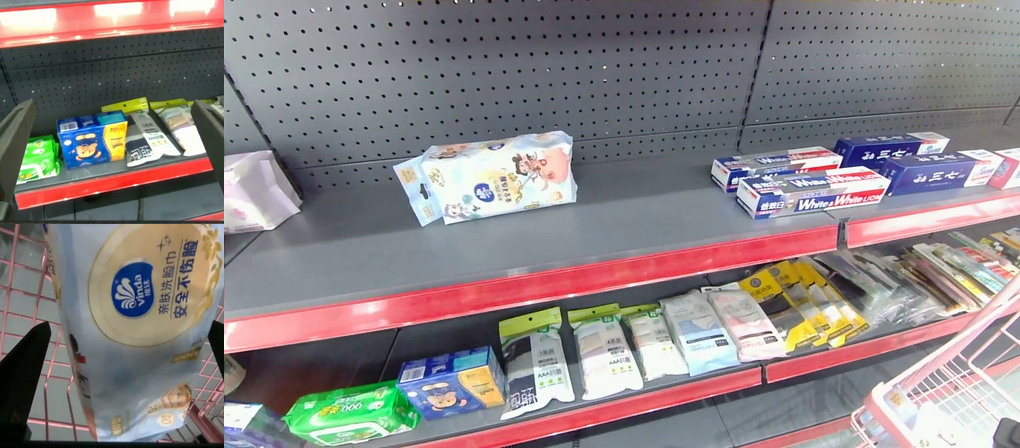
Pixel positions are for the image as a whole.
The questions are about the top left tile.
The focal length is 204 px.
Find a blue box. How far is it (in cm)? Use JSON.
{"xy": [91, 141], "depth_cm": 48.2}
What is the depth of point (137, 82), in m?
0.67
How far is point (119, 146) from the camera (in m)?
0.52
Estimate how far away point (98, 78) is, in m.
0.63
